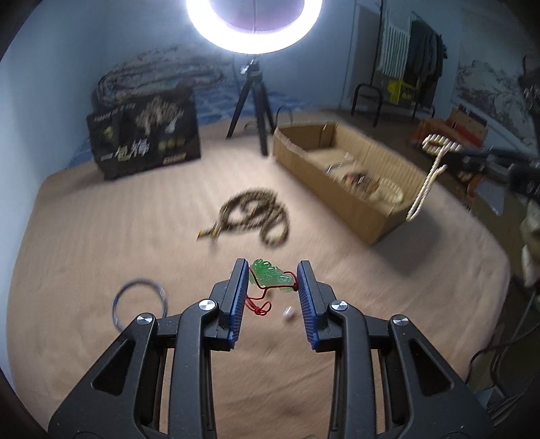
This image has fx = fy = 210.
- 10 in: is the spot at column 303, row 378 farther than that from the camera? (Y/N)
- N
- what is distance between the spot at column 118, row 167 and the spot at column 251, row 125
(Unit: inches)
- Best guess: 14.2 in.
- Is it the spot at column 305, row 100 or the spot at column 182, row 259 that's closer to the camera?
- The spot at column 182, row 259, I think.
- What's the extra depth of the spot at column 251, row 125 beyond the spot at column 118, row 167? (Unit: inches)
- Roughly 8.0 in.
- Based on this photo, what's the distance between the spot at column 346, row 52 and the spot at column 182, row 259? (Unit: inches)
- Best guess: 92.0 in.
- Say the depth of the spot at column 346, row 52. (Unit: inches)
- The camera is 61.2 in from the spot at column 346, row 52.
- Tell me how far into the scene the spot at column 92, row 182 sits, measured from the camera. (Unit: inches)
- The depth is 13.1 in.
